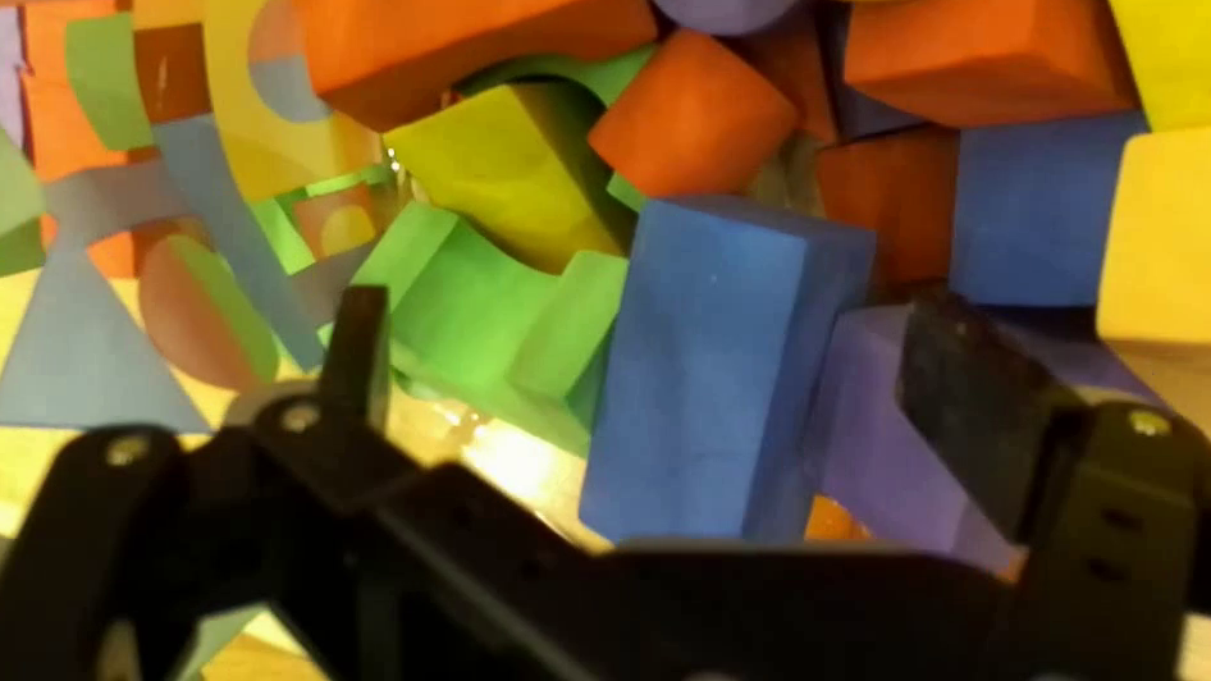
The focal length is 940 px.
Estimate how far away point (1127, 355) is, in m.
0.15
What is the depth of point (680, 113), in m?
0.21
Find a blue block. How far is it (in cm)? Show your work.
Location: (746, 280)
Endpoints: (610, 354), (811, 399)
Span in the image = sqrt((811 - 610)^2 + (399 - 354)^2) = 206 px
True span ≈ 4.1 cm
Depth = focal length * true span / span in the image = 940 * 4.1 / 206 = 18.7 cm
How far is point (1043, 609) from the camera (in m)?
0.08
